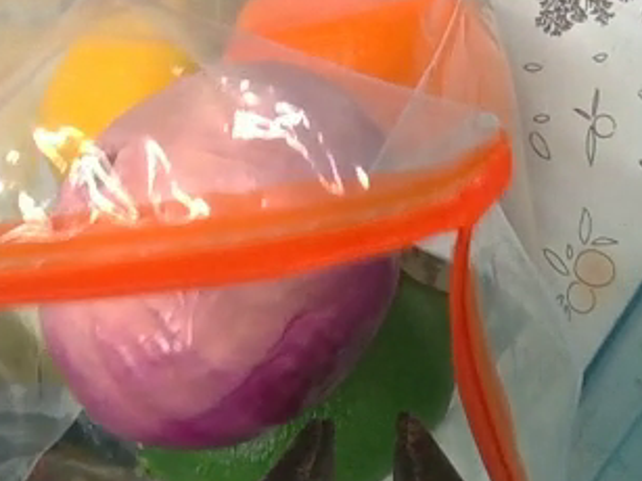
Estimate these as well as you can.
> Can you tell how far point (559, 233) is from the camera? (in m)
Point (559, 233) sits about 0.249 m away.
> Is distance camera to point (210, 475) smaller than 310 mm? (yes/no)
yes
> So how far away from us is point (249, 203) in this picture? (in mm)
That's 102 mm.
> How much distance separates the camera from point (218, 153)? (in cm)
The camera is 11.2 cm from point (218, 153).
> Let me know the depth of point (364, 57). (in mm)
About 181 mm.
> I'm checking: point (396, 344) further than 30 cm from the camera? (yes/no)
no
